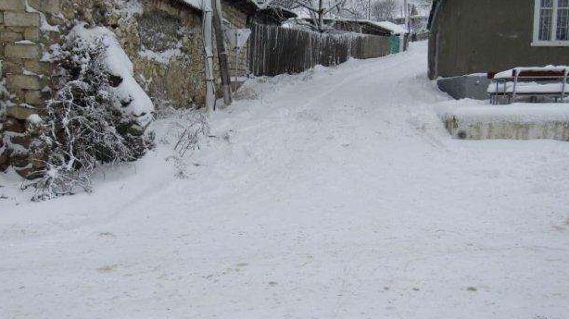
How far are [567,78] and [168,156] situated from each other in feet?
23.7

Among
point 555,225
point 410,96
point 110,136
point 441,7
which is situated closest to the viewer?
point 555,225

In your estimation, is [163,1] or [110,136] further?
[163,1]

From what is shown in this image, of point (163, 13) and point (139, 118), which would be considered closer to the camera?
point (139, 118)

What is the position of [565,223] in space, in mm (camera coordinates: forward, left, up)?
(4406, -2698, -611)

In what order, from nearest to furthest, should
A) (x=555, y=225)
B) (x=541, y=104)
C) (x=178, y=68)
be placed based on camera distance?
(x=555, y=225) → (x=541, y=104) → (x=178, y=68)

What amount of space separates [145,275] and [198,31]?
801cm

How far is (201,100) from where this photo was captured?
34.6 feet

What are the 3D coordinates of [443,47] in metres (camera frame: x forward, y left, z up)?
(14.06, -4.95, 3.50)

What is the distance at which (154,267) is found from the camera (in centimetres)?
349

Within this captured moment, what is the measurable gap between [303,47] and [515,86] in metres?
13.2

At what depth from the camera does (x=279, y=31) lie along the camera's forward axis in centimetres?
1752

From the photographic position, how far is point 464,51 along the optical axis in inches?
458

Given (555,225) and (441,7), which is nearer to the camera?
(555,225)

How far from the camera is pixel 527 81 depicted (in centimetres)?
1004

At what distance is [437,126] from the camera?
312 inches

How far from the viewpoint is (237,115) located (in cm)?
898

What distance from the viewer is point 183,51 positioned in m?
9.41

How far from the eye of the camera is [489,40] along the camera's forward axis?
446 inches

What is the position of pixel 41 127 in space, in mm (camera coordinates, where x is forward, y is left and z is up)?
(4907, 2674, 357)

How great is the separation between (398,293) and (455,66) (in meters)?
10.6

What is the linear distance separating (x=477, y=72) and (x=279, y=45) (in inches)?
329

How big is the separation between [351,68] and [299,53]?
3.22 meters
